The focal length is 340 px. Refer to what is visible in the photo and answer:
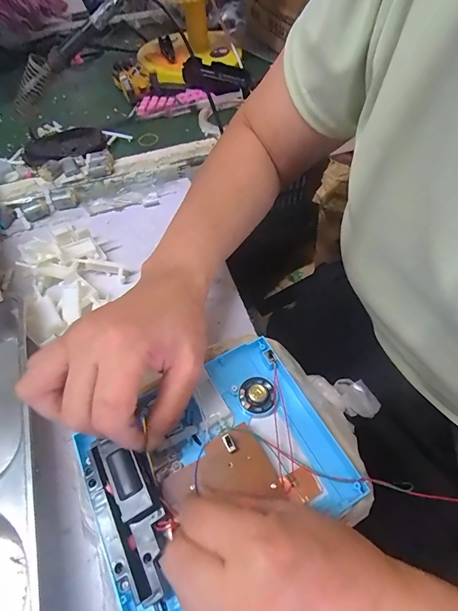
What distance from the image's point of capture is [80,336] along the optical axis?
0.20 m

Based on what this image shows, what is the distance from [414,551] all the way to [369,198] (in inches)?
12.29

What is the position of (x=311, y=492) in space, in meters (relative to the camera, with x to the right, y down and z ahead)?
(0.056, 0.127, 0.232)

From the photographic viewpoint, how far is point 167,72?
585 millimetres

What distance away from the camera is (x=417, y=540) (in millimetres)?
309

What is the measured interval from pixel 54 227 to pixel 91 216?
4.5cm

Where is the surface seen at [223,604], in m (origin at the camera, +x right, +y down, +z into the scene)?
(-0.002, 0.128, 0.147)

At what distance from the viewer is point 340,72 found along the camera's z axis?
0.781 ft

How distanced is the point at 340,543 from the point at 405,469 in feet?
0.59

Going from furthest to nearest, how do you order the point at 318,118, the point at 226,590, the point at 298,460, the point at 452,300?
the point at 318,118 → the point at 298,460 → the point at 452,300 → the point at 226,590

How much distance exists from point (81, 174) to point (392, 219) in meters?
0.39

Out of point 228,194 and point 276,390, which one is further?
point 228,194

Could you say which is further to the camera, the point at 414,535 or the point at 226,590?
the point at 414,535

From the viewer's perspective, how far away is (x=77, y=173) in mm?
446

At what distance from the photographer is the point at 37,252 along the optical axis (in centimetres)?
35.3

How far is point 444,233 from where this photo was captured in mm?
191

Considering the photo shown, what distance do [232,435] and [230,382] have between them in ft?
0.14

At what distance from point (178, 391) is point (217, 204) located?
0.15 m

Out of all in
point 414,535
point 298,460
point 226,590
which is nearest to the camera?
point 226,590

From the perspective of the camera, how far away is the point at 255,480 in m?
0.23

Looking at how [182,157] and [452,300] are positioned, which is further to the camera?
[182,157]

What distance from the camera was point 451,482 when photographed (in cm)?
29.4

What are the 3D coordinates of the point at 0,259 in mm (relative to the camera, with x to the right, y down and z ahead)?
(-265, -54, 398)
